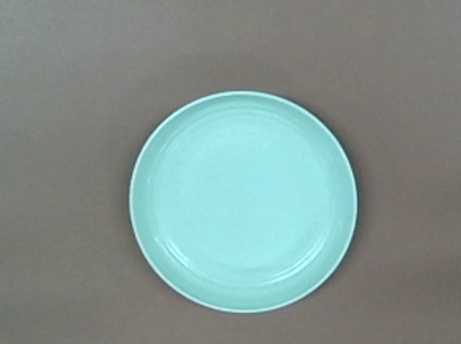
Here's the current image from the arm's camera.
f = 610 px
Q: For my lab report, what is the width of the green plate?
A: 19.8 centimetres.
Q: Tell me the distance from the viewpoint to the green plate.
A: 54.9 centimetres.
